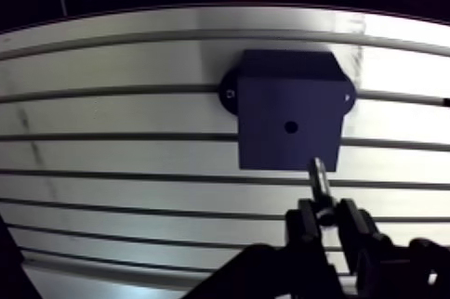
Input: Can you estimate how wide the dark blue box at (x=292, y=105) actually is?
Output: About 7.5 centimetres, judging by the image.
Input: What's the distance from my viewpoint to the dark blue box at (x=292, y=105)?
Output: Approximately 24.0 centimetres.
